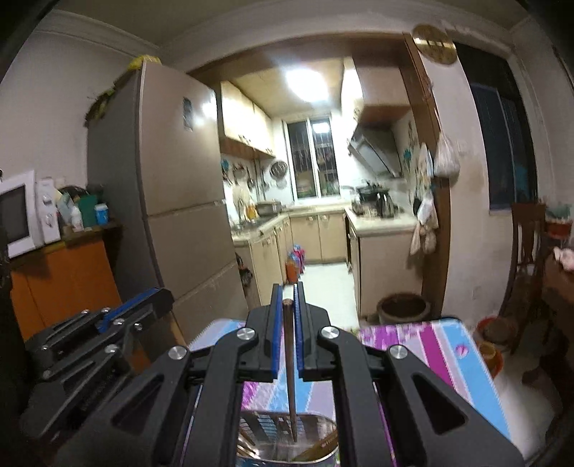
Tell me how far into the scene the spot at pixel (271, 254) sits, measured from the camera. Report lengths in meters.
2.2 meters
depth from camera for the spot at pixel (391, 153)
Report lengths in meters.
1.9 meters
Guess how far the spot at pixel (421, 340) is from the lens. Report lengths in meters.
0.4 meters
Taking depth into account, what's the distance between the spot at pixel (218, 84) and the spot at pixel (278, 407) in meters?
2.1 meters
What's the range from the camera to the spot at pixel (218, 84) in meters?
1.5 meters
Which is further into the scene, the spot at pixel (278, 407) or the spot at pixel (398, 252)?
the spot at pixel (398, 252)
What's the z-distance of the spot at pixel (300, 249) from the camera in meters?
3.0 meters
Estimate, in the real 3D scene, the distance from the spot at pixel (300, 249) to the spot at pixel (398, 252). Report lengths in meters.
1.7 meters
